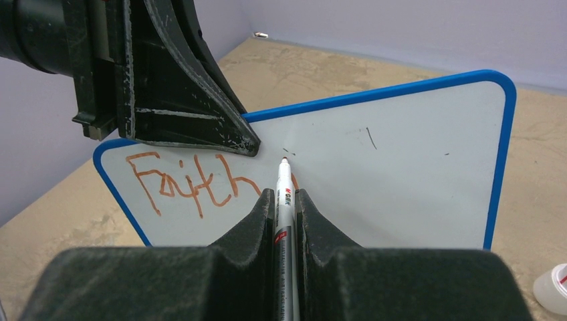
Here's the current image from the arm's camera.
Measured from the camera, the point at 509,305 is 30 millimeters away.
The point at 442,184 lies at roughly 211 millimeters from the camera.
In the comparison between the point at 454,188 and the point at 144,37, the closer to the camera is the point at 144,37.
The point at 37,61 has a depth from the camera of 158 millimeters.
